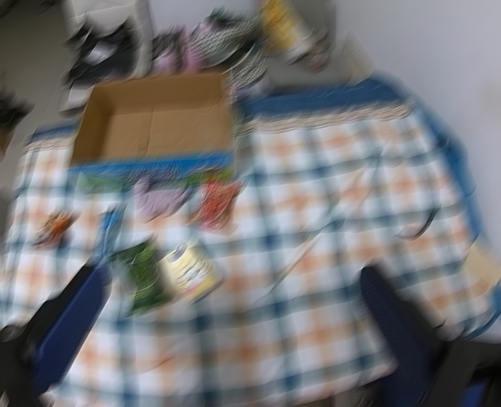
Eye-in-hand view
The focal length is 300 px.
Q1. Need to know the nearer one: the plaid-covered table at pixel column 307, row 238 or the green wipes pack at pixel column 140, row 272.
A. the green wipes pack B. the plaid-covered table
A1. A. the green wipes pack

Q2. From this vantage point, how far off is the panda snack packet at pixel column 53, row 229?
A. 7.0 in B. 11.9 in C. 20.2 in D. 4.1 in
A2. C. 20.2 in

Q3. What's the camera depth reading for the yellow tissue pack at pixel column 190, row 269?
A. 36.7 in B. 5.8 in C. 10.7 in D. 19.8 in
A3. D. 19.8 in

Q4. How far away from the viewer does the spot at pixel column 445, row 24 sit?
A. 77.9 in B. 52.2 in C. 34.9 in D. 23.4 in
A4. D. 23.4 in

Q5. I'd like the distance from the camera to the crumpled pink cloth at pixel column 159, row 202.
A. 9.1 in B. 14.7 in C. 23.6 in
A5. C. 23.6 in

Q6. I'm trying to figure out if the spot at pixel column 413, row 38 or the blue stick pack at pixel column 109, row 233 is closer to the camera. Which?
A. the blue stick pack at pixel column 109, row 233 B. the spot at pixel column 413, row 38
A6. A. the blue stick pack at pixel column 109, row 233

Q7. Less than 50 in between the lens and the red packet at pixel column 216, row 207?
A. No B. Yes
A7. B. Yes

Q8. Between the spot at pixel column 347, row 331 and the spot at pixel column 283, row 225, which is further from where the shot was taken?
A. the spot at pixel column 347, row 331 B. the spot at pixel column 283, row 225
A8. B. the spot at pixel column 283, row 225

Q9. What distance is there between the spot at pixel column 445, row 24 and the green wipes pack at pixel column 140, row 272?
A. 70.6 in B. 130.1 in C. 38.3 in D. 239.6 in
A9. C. 38.3 in

